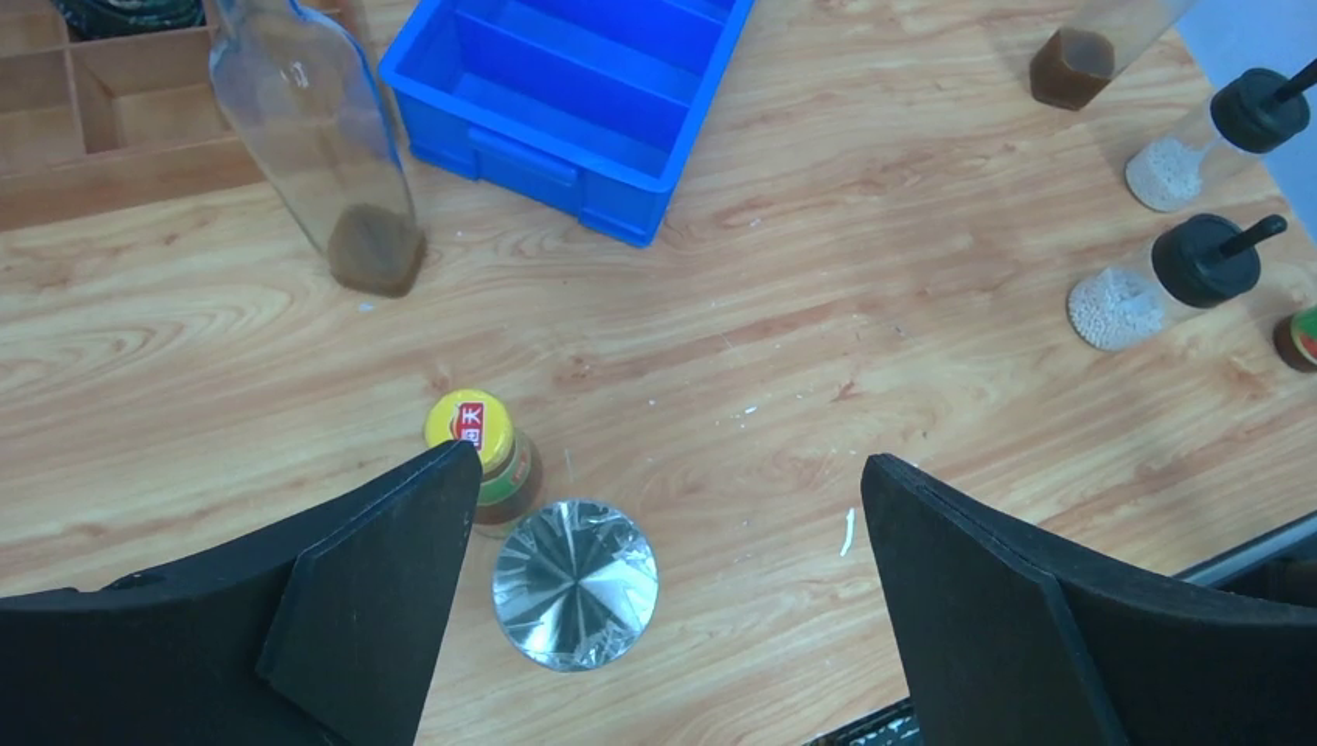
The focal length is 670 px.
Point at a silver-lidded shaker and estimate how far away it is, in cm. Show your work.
Position in the image: (575, 583)
Endpoints: (575, 499), (575, 670)
Span in pixels = 670 - 499 = 171 px
Actual span ~ 6.8 cm
Distance from the camera = focal length * actual span / span in pixels = 670 * 6.8 / 171 = 26.6 cm
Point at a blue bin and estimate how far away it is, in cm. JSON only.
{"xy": [559, 78], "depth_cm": 48.5}
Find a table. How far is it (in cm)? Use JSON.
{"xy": [870, 311], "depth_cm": 51.6}
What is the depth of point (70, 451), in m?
0.396
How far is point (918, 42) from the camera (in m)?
0.612
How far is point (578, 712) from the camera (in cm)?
39.8
